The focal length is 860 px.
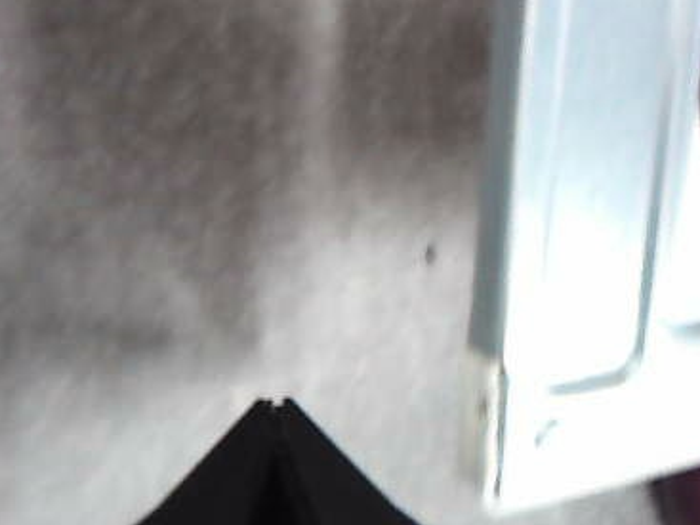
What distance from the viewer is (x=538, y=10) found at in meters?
0.100

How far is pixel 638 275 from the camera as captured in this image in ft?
0.377

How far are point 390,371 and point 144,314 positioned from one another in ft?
0.166

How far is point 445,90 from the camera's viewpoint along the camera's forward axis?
6.04 inches

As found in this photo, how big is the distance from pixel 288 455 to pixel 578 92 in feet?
0.185

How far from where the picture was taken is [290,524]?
0.105 meters

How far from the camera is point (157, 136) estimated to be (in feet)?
0.421

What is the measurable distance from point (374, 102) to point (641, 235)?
0.052m

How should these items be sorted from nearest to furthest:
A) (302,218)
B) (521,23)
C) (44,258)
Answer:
(521,23) → (44,258) → (302,218)

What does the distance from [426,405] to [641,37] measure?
0.281ft

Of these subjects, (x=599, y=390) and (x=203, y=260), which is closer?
(x=599, y=390)

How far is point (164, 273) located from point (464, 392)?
0.228ft

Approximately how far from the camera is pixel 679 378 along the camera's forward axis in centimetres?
12.2

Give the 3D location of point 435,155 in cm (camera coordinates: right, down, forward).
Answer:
(1.5, -1.9, 15.6)

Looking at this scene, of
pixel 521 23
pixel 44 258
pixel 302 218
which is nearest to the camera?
pixel 521 23

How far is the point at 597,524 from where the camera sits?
0.206 metres

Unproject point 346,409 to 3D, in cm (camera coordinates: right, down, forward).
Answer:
(-0.1, 2.7, 16.0)

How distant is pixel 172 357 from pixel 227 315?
1.1 centimetres

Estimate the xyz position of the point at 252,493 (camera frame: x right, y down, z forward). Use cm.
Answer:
(-1.1, 2.7, 10.0)

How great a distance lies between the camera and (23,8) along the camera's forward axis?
114 millimetres

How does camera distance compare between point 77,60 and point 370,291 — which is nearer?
point 77,60

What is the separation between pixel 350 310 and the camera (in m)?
0.155

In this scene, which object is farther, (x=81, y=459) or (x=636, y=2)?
(x=81, y=459)
